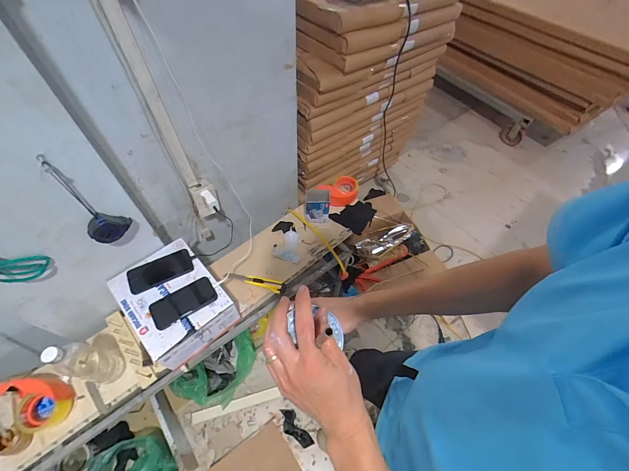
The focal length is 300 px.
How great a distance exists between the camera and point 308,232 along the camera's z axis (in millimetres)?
1098

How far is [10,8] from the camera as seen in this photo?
0.470m

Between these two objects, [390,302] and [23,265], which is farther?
[23,265]

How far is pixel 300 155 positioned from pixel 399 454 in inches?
45.10

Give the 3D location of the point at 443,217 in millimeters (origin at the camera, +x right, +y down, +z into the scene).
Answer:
(816, -117, 1881)

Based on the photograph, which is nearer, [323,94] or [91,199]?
[91,199]

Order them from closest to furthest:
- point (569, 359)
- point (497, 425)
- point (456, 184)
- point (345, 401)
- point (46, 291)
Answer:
point (569, 359) → point (497, 425) → point (345, 401) → point (46, 291) → point (456, 184)

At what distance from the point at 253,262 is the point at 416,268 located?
75.3 centimetres

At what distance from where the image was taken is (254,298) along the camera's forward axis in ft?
3.183

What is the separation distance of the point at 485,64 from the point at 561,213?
6.553 ft

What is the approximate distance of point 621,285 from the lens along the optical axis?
0.219m

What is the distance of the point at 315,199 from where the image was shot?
1.083 metres

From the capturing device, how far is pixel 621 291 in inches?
8.43

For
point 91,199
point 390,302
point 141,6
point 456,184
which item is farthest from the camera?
point 456,184

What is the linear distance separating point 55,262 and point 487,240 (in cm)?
194.2

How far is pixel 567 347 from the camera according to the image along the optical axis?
0.212m

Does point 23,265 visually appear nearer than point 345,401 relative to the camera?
No

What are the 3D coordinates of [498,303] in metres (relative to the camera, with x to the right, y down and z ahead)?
(0.266, 0.099, 0.432)

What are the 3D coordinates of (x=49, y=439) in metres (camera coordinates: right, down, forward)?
(-0.668, 0.515, 0.752)

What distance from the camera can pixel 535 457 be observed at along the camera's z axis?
0.682ft

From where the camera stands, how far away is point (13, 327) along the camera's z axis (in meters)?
0.859

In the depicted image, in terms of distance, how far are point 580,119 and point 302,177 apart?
184.5 cm

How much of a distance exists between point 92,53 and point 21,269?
0.464 m
